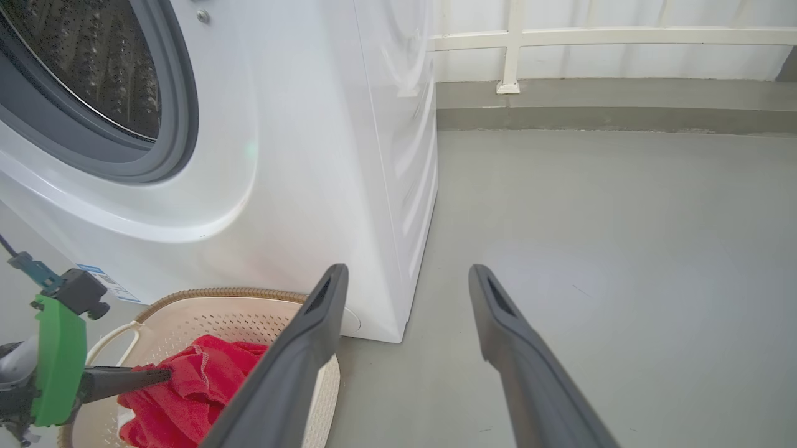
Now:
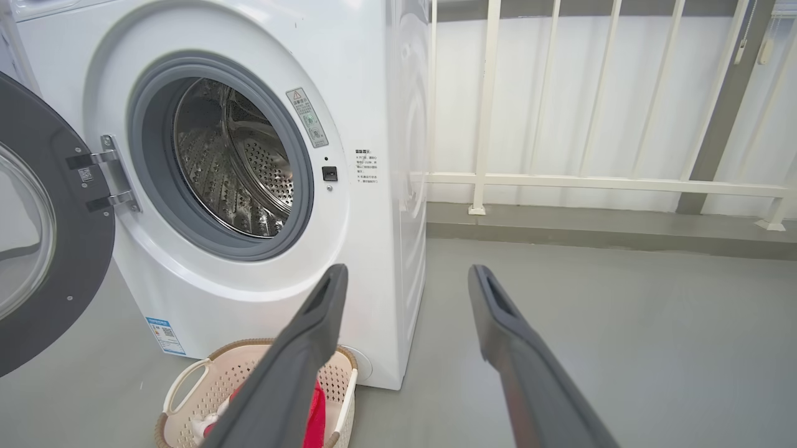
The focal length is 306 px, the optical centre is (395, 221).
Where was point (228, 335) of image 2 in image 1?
[170, 281]
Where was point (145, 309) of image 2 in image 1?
[67, 254]
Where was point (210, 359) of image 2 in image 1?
[139, 322]
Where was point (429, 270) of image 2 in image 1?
[442, 174]
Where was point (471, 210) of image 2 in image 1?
[500, 88]
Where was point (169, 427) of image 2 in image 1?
[85, 418]
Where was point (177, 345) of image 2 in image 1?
[126, 292]
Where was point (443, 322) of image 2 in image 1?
[460, 243]
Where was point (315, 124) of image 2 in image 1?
out of view
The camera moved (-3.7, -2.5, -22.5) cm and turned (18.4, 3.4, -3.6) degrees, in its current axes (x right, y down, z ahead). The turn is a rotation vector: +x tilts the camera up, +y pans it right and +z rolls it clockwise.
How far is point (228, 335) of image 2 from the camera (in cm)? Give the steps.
In image 1: (170, 281)
Lens distortion: small
Corrected for the turn = (170, 281) rotated by (-18.4, -3.4, 3.6) degrees = (103, 382)
Disparity in x = 103 - 228 = -125 px
Pixels from centre = 103 - 395 = -292 px
Depth = (focal length * move right - pixels from centre * move ahead) / disparity = (306 * (-3.7) - (-292) * (-22.5)) / (-125) = (-1132.2 - 6570) / (-125) = -7702.2 / (-125) = 61.6 cm
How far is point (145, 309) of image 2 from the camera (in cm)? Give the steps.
In image 1: (67, 254)
Lens distortion: too large to triangulate
Depth by eye ≈ 63.5 cm
